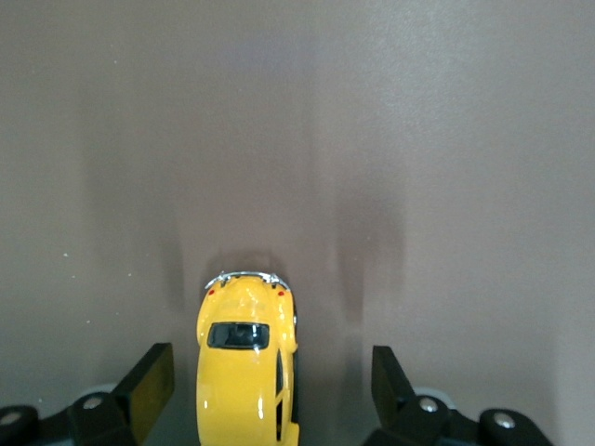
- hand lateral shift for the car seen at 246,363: 11 millimetres to the left
